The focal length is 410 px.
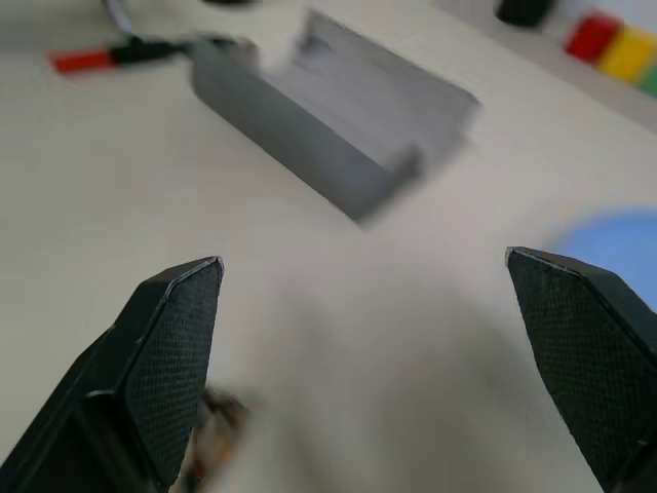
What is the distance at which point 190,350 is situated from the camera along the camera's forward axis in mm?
79

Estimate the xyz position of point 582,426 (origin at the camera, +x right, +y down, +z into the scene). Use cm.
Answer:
(4.6, 3.2, 7.1)

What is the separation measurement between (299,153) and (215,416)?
0.480ft

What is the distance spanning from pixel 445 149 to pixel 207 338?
9.37 inches

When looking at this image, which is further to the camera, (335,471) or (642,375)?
(335,471)

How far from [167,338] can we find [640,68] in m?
0.569

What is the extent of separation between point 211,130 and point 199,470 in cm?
19.6

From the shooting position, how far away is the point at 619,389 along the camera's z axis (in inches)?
2.47

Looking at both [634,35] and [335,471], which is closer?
[335,471]

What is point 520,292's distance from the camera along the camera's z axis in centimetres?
9.6

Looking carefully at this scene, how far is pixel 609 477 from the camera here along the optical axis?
0.212 feet

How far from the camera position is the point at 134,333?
0.063 m

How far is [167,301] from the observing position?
70mm

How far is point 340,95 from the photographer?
0.306m

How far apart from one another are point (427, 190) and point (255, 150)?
109 mm

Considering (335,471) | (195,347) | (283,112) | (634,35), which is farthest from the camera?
(634,35)

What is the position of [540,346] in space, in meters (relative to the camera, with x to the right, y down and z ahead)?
(0.047, 0.022, 0.087)

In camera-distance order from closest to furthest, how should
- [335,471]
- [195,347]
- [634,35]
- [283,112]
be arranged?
[195,347]
[335,471]
[283,112]
[634,35]

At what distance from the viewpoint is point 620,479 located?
0.063 metres

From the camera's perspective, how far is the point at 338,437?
14.3 centimetres

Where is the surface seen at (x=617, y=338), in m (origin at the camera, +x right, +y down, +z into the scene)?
(0.046, 0.015, 0.063)

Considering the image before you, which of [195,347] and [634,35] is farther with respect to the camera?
[634,35]

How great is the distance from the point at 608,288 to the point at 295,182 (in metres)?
0.185
